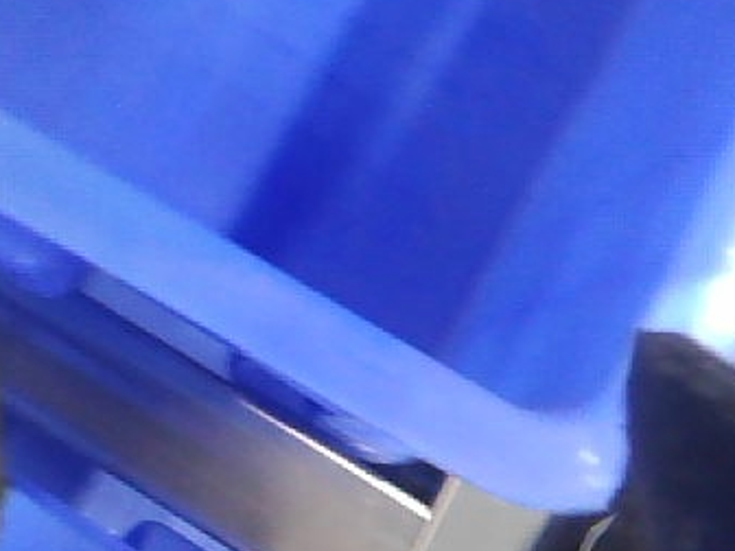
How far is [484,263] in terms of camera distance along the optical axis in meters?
0.36

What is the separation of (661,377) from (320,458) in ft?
0.77

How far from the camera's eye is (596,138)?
322mm

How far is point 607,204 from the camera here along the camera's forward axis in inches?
10.49

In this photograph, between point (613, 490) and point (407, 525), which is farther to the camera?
point (407, 525)

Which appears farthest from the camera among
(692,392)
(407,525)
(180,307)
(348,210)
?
(348,210)

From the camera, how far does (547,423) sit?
0.19 meters

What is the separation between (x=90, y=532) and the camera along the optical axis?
7.17 inches

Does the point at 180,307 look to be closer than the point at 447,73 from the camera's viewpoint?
Yes

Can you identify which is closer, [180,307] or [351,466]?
[180,307]

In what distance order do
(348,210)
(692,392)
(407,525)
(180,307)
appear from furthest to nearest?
(348,210)
(407,525)
(180,307)
(692,392)

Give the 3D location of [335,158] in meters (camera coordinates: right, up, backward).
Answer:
(-0.011, 0.040, -0.363)

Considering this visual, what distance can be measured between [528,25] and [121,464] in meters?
0.20

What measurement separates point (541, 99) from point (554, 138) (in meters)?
0.01

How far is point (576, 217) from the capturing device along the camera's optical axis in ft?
0.95

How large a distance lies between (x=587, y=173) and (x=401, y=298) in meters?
0.08

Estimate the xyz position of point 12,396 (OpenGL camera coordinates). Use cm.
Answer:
(-10.9, -3.7, -32.8)

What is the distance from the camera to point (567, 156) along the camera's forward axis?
353mm

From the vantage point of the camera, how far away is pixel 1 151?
0.18m

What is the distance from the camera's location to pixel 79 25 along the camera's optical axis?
354 mm

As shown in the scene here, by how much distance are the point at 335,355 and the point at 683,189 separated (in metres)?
0.08

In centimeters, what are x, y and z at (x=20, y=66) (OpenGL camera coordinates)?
(-11.5, 6.9, -34.5)

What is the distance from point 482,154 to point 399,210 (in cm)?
3.6
